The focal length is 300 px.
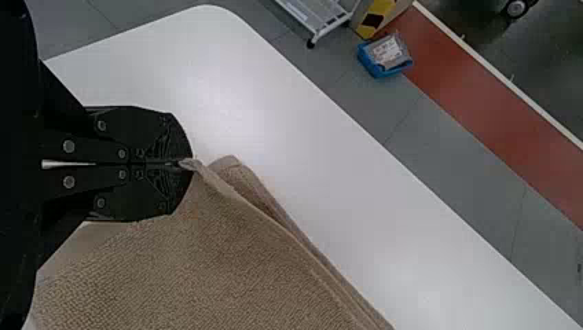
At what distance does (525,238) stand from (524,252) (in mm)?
89

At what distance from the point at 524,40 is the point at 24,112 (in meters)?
3.85

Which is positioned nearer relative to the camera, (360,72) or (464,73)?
(360,72)

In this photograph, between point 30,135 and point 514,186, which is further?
point 514,186

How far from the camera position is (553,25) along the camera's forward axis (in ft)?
11.19

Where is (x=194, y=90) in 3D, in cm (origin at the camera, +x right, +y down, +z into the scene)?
(-9.3, -7.1, 28.6)

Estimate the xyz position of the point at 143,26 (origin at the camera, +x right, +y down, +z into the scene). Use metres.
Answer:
(-0.150, -0.139, 0.300)

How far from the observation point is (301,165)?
0.943 ft

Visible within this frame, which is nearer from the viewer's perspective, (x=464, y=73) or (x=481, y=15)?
(x=464, y=73)

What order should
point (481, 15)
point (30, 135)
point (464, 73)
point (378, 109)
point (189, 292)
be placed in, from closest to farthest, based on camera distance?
point (30, 135) < point (189, 292) < point (378, 109) < point (464, 73) < point (481, 15)

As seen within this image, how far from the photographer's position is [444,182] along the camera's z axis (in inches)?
60.43

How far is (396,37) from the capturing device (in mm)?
1710

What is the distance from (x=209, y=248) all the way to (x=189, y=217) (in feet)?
0.09

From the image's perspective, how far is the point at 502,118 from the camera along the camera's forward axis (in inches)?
80.38

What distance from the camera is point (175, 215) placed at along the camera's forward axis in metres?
0.23

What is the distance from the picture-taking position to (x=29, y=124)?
0.316 ft

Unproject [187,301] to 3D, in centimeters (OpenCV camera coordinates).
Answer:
(-7.2, 9.5, 20.4)

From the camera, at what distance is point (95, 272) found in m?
0.19

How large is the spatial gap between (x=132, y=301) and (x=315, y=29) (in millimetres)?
1669

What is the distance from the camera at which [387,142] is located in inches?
60.14

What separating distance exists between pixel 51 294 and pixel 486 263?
37.7 centimetres

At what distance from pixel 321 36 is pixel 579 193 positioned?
1967 millimetres

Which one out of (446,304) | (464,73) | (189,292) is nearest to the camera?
(189,292)
